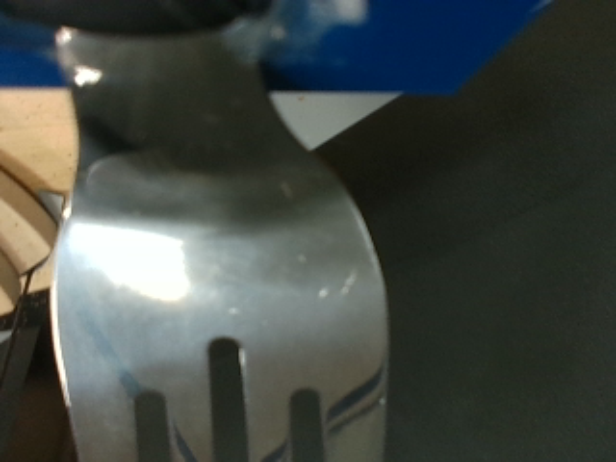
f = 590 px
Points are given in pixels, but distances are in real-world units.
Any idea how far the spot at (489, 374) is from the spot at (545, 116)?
About 0.190 m.
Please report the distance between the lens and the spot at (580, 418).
It's 0.267 m away.
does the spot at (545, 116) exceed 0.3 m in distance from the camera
Yes.
